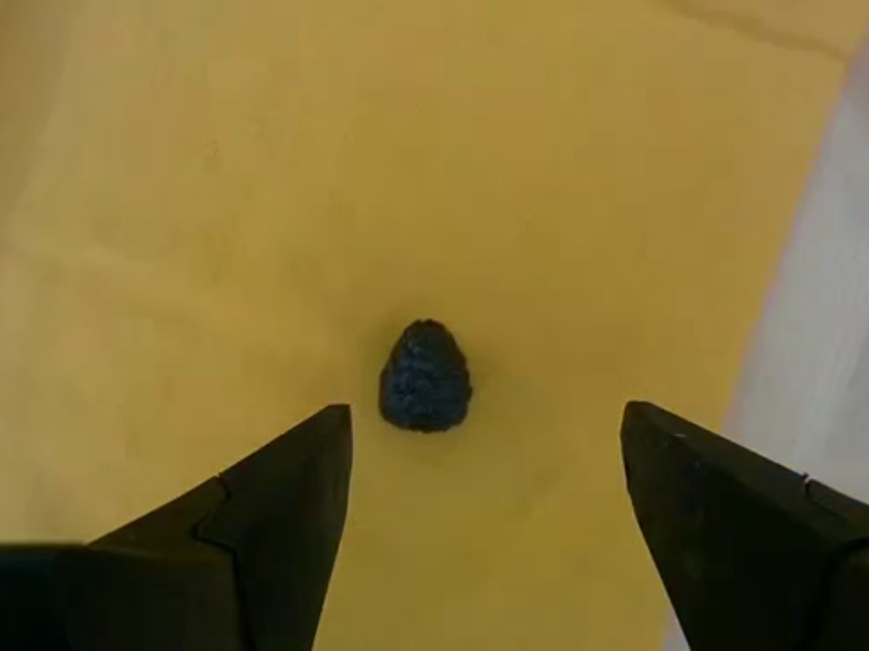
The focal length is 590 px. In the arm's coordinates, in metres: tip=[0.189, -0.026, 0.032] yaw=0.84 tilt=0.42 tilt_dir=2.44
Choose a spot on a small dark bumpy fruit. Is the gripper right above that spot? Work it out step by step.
Small dark bumpy fruit: at (424, 391)
Going straight down, the gripper lands at: (463, 419)
Offset right in the picture ≈ -0.009 m
Offset up in the picture ≈ 0.007 m
Picture right, in the arm's axes = (cos(yaw), sin(yaw)) = (cos(0.84), sin(0.84)) = (0.667, 0.745)
Picture up, in the arm's axes = (-sin(yaw), cos(yaw)) = (-0.745, 0.667)
Move = offset right * picture right + offset up * picture up = -0.009 * (0.667, 0.745) + 0.007 * (-0.745, 0.667) = (-0.011, -0.002) m
Target = tip + move = (0.189, -0.026) + (-0.011, -0.002) = (0.178, -0.028) m
Length of the move = sqrt((-0.011)^2 + (-0.002)^2) = 0.011 m
Lined up (within 0.02 m)? 0.011 < 0.02, so yes
